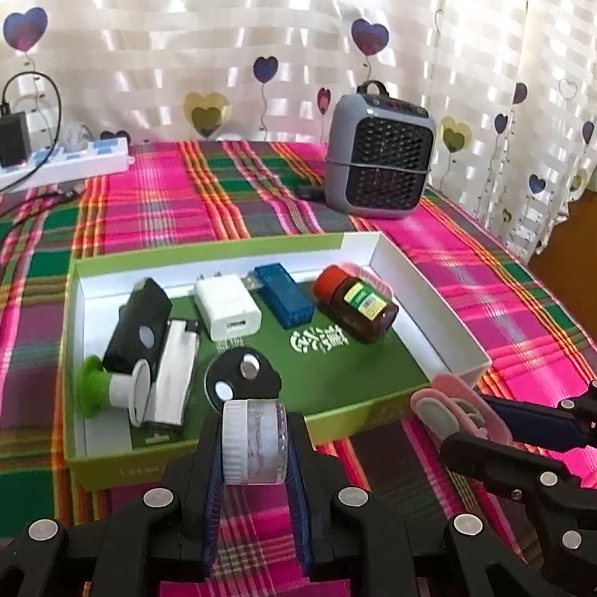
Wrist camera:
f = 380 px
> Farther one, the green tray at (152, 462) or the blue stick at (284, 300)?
The blue stick is the more distant one.
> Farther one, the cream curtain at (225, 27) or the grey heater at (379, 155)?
The cream curtain is the more distant one.
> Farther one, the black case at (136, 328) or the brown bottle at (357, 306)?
The brown bottle is the more distant one.
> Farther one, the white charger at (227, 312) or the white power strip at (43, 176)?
The white power strip is the more distant one.
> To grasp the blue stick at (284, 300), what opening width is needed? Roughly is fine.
I'd say 3 cm.
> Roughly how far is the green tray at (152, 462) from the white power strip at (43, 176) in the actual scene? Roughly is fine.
Straight line: 39 cm.
